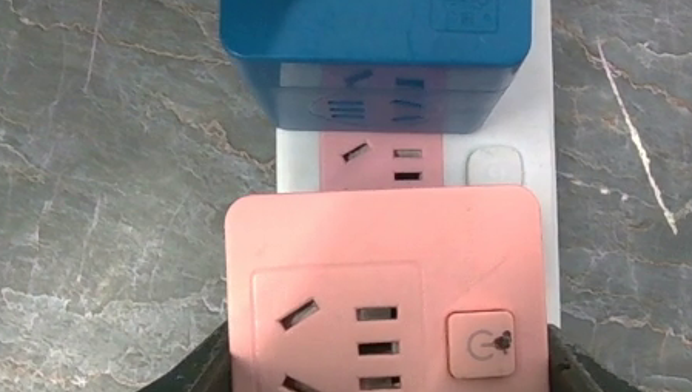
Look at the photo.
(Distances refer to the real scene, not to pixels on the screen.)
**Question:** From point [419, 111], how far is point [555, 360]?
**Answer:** Approximately 7 cm.

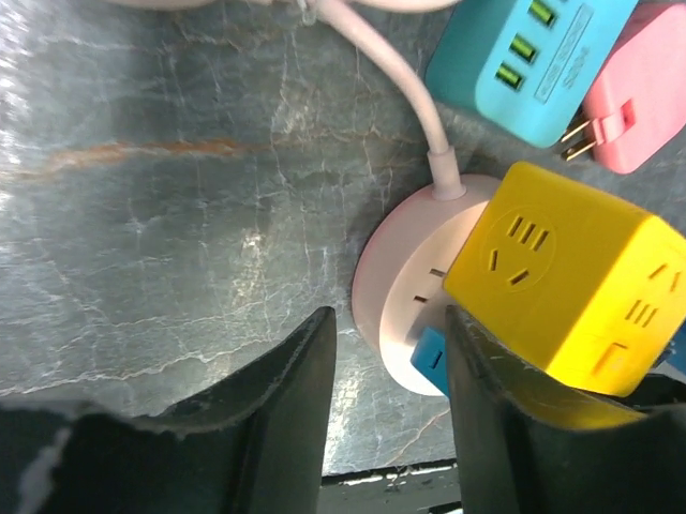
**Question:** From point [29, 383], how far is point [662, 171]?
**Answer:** Approximately 32 cm.

